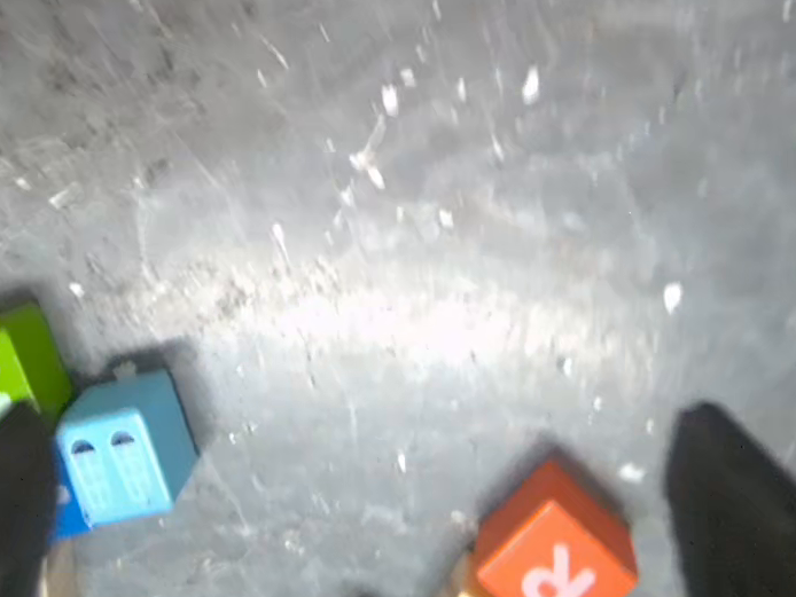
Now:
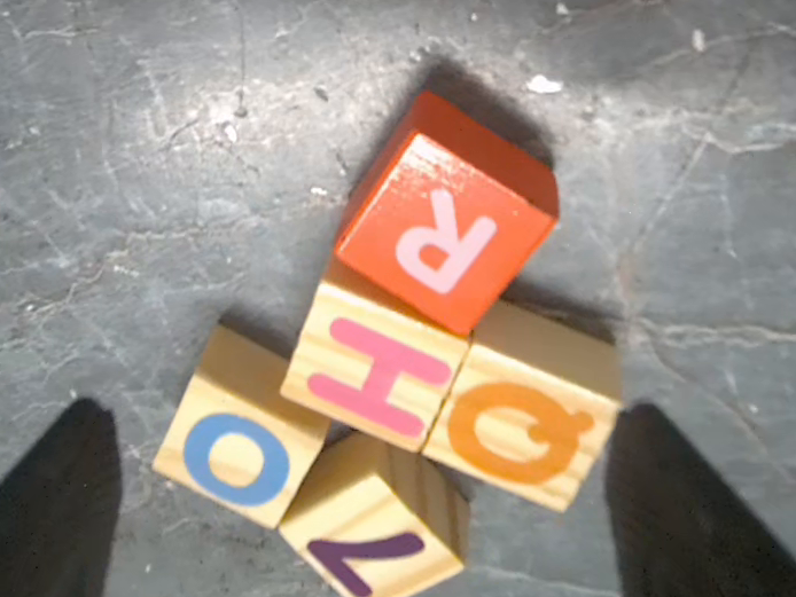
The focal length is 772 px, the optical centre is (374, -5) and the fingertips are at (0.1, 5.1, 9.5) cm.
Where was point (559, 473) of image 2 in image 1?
out of view
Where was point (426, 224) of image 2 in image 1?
[546, 566]
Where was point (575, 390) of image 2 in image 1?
out of view
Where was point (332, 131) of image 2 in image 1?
[475, 474]
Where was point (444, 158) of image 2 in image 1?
[567, 521]
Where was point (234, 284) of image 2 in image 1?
[376, 573]
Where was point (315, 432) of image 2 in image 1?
out of view
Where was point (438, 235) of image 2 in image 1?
[554, 576]
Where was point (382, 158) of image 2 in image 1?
[514, 507]
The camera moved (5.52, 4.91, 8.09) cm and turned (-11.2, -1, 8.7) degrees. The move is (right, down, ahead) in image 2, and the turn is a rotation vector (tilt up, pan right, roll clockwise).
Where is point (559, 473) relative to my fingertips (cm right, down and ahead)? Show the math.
Same point in image 1: out of view, so can't triangulate
Depth by eye ~ 15.1 cm
Right of the camera ~ 3.6 cm
Down from the camera ~ 8.8 cm
Offset = (right, down, depth) - fingertips = (3.6, 8.8, 15.1) - (0.1, 5.1, 9.5) = (3.5, 3.7, 5.6) cm
Between the fingers? no
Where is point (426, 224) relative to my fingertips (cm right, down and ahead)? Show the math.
Same point in image 1: (546, 566)
Lens distortion: small
Corrected for the turn = (546, 566) rotated by (11.2, 1, -8.7) degrees = (606, 333)
Shift in x = 606 - 426 = 180 px
Pixels from centre = 606 - 374 = 232 px
Depth = (focal length * move right - pixels from centre * move ahead) / shift = (772 * 5.52 - 232 * 8.09) / 180 = (4261.44 - 1876.88) / 180 = 2384.56 / 180 = 13.2 cm
Right of the camera ~ 0.9 cm
Down from the camera ~ 3.7 cm
Offset = (right, down, depth) - fingertips = (0.9, 3.7, 13.2) - (0.1, 5.1, 9.5) = (0.8, -1.4, 3.7) cm
Between the fingers? no
